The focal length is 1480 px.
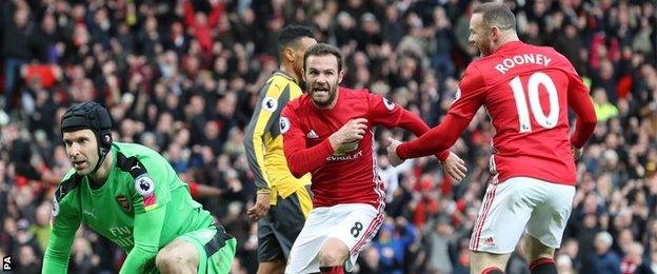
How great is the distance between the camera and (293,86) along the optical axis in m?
12.4

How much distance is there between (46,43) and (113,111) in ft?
8.61

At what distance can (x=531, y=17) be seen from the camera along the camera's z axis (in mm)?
29188

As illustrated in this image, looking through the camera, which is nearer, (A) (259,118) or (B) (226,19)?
(A) (259,118)

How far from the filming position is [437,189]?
23.1 metres

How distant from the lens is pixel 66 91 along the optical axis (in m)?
23.5

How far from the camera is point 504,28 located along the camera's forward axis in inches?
417

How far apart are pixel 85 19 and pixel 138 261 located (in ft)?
54.0

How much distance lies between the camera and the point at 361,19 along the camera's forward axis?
90.5 ft

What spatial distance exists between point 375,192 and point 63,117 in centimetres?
255

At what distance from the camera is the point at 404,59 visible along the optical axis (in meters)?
26.8

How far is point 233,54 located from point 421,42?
4072mm

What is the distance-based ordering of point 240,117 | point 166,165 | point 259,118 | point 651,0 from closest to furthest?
point 166,165 < point 259,118 < point 240,117 < point 651,0

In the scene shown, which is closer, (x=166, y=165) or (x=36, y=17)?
(x=166, y=165)

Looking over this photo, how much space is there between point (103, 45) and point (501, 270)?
52.1 ft

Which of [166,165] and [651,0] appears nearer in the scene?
[166,165]

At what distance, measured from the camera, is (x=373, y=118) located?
36.4 feet

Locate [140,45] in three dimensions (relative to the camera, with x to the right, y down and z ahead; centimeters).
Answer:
(-325, -158, 2570)

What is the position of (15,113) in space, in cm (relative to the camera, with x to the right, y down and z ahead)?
(-501, -38, 2375)

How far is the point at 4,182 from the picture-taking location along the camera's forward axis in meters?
20.0

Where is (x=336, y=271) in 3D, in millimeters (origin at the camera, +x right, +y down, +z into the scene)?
(58, 987, 10914)

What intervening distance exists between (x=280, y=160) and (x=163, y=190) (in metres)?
2.66

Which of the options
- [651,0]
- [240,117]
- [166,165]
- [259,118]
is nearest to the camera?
[166,165]
